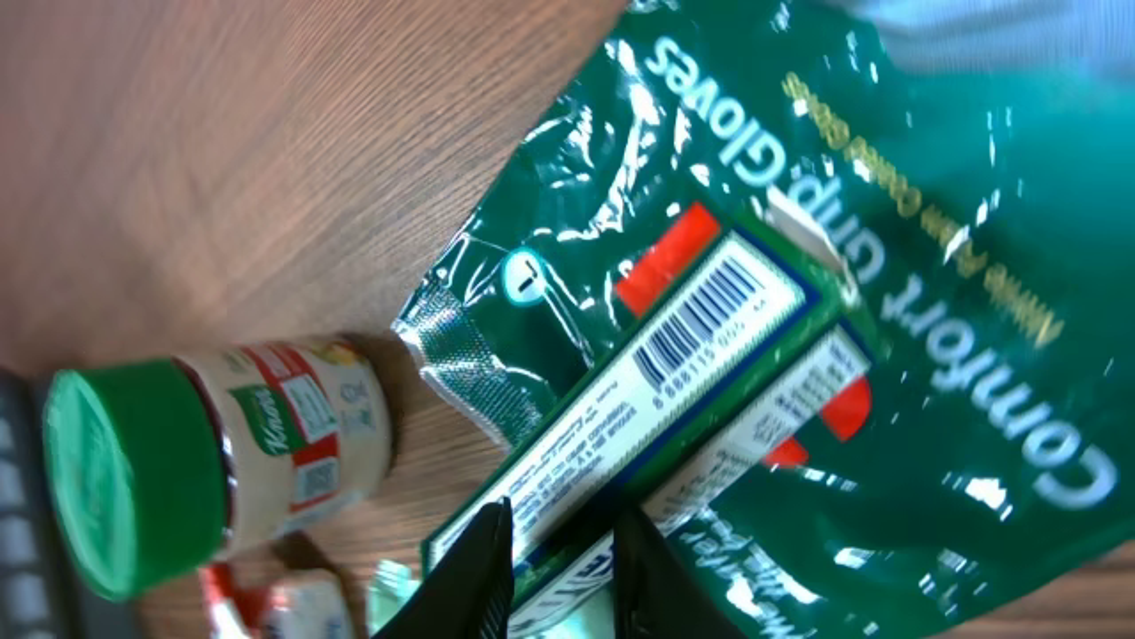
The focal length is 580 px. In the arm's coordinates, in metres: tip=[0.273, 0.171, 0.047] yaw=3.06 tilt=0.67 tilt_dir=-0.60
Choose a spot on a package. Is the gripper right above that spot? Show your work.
Package: at (900, 524)
Where the gripper would land: (585, 512)
Offset right in the image ≈ 0.046 m
Offset up in the image ≈ -0.006 m
Image right, in the arm's axes = (cos(yaw), sin(yaw)) = (cos(3.06), sin(3.06)) = (-0.997, 0.082)
Image up, in the arm's axes = (-sin(yaw), cos(yaw)) = (-0.082, -0.997)
Move = offset right · image right + offset up · image up = 0.046 · (-0.997, 0.082) + (-0.006) · (-0.082, -0.997) = (-0.045, 0.010) m
Goal = tip + move = (0.273, 0.171) + (-0.045, 0.010) = (0.228, 0.181) m
Length of the move = √((-0.045)² + 0.010²) = 0.046 m
Lined up (within 0.02 m)? 0.046 ≥ 0.02, so no
